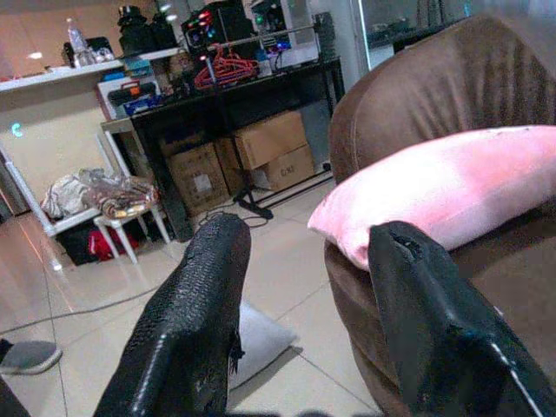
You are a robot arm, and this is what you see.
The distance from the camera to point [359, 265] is 457 mm.
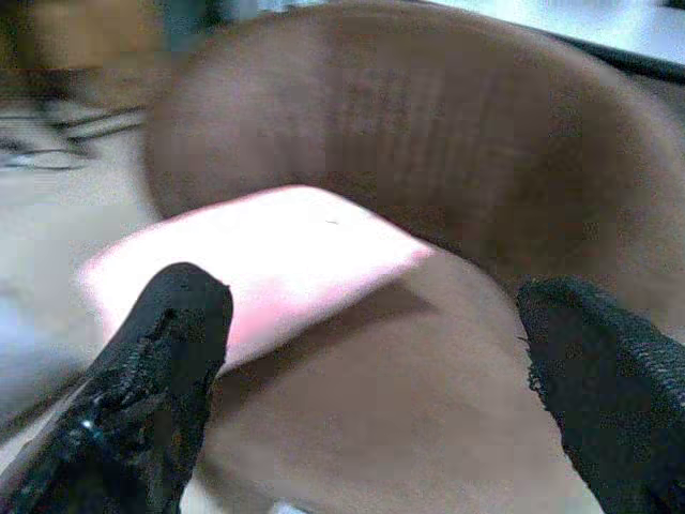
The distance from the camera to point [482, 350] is 621 mm.
